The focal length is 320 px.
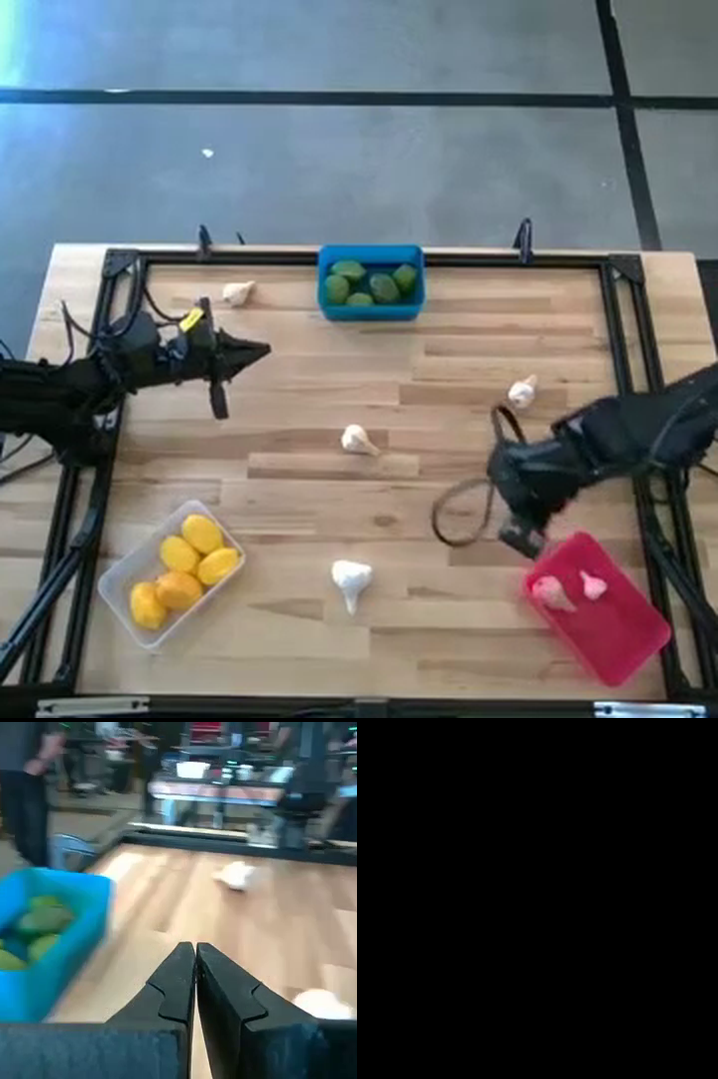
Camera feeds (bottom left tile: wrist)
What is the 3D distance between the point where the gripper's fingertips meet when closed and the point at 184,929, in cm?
30.2

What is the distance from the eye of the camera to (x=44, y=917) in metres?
0.328

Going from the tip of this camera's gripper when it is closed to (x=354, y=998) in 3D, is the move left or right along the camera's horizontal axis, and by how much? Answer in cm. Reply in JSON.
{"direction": "right", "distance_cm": 16.3}

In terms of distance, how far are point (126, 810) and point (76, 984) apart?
455.2 cm

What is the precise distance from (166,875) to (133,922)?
6.68 inches

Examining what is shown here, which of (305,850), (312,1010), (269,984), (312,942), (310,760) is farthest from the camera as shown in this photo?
(305,850)

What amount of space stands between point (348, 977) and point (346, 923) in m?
0.122

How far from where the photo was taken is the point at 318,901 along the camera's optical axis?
49.7cm

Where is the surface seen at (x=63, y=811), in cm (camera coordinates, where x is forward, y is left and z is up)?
(450.9, 163.1, 126.0)

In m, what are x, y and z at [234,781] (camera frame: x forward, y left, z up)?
(1.677, -0.288, 0.619)

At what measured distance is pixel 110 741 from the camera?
4.877m

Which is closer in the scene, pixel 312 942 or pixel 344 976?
pixel 344 976

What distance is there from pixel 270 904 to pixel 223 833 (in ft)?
1.096

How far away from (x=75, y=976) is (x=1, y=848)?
3.522 meters

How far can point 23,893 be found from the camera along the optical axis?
39.6cm

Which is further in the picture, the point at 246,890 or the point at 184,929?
the point at 246,890

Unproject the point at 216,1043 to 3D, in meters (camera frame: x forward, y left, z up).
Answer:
(0.076, -0.009, -0.034)

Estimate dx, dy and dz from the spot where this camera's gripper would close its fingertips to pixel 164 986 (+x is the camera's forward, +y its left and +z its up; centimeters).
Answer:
(-3.8, 1.0, 0.1)

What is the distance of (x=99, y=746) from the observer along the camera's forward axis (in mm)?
4913

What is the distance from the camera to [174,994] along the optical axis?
2.67 inches

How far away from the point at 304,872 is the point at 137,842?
35.6cm

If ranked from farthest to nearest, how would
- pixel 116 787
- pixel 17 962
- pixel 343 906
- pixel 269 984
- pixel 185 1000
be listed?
1. pixel 116 787
2. pixel 343 906
3. pixel 269 984
4. pixel 17 962
5. pixel 185 1000

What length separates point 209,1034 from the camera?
3.24 inches

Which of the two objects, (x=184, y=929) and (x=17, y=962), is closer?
(x=17, y=962)

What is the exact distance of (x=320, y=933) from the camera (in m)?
0.415

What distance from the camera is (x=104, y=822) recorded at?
4.041m

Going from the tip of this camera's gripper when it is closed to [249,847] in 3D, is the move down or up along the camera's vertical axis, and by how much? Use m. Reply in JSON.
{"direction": "up", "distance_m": 0.129}
